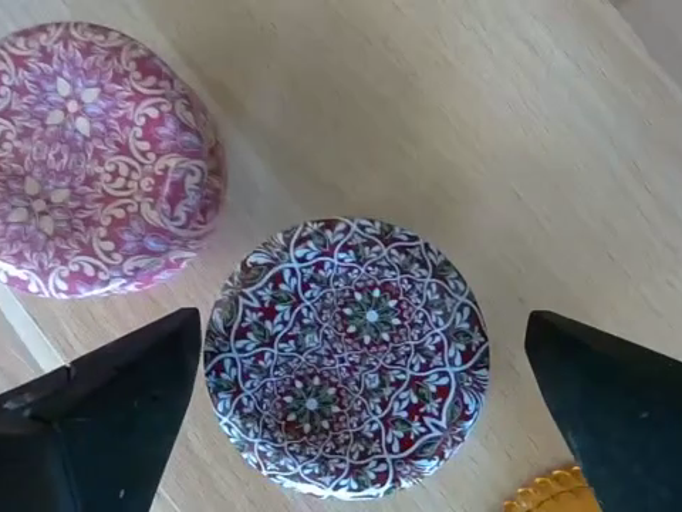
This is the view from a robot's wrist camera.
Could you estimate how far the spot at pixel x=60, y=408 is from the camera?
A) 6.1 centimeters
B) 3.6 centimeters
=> A
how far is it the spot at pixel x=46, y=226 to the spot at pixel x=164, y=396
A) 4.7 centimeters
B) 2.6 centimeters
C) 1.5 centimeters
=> A
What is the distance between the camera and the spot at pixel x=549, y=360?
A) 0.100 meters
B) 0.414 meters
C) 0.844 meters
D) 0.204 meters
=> A
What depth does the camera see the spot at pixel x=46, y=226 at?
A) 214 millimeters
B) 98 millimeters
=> B
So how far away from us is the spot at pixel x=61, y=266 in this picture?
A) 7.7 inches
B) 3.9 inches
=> B
